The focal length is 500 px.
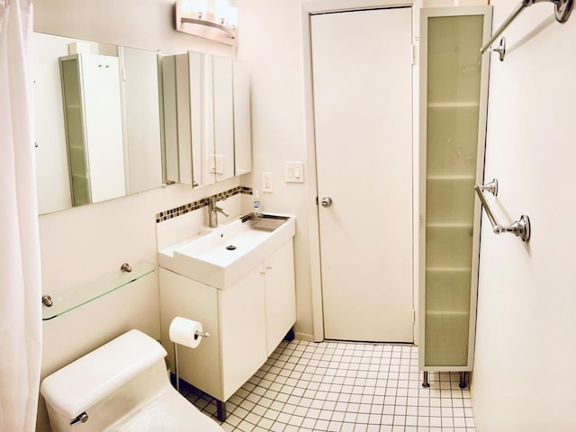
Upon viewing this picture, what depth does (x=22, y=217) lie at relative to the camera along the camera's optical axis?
141 cm

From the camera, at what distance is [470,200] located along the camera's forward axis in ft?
7.64

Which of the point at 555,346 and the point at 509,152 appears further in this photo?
the point at 509,152

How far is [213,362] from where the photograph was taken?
7.79ft

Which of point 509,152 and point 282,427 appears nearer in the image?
point 509,152

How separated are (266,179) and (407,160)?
33.3 inches

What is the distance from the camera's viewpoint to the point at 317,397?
2.59 meters

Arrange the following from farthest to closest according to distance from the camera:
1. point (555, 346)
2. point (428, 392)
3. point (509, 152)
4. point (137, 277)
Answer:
1. point (428, 392)
2. point (137, 277)
3. point (509, 152)
4. point (555, 346)

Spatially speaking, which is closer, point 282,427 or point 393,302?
point 282,427

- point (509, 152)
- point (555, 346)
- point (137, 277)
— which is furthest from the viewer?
point (137, 277)

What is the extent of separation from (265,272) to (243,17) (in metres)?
1.49

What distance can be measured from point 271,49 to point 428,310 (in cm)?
170

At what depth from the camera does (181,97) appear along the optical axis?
94.4 inches

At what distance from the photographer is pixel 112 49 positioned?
2.06 meters

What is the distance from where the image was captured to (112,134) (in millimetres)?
2094

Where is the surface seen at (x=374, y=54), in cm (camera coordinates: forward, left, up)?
(273, -48, 89)

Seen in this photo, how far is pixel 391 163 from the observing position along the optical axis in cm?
283

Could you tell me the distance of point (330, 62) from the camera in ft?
9.20

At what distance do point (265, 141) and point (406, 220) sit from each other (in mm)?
964

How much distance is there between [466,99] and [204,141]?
1.28 meters

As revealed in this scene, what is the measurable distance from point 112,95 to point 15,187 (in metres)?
0.80

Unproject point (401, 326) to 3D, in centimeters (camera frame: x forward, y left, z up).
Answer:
(306, -70, -68)

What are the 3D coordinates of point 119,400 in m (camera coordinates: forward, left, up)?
(1.94, 0.66, -0.72)
